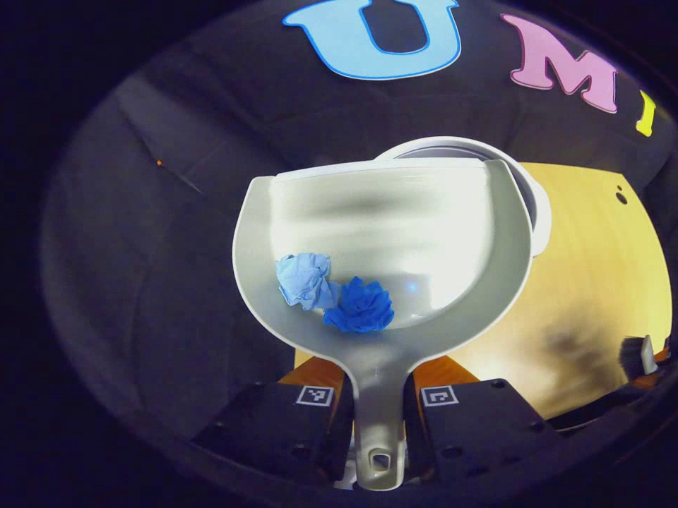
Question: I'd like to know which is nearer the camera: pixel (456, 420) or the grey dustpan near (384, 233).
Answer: Pixel (456, 420) is the nearer one.

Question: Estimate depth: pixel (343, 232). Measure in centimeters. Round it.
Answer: Its depth is about 16 centimeters.

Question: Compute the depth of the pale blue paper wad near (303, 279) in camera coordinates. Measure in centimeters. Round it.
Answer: Close to 15 centimeters.

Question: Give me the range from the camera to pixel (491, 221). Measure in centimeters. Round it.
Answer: It's about 13 centimeters away.

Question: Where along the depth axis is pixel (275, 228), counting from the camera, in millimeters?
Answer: Approximately 168 millimeters.

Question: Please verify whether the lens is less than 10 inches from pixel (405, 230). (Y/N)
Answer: Y

